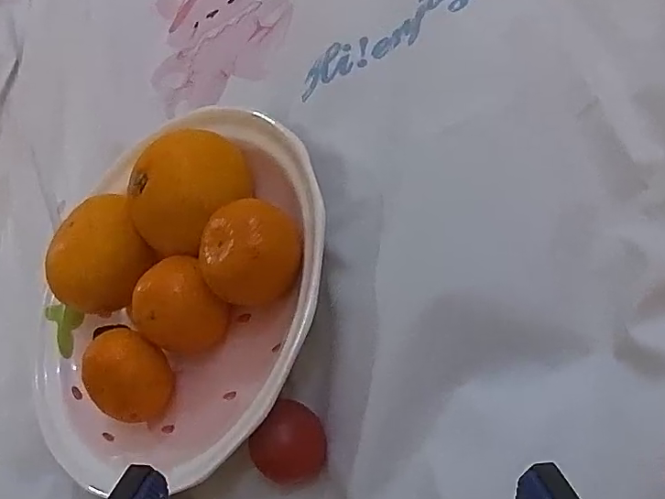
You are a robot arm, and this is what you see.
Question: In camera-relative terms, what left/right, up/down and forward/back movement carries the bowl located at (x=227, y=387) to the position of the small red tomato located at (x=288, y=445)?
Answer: 1.2 in to the right, 0.7 in down, 1.6 in back

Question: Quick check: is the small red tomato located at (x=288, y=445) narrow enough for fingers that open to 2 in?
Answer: Yes

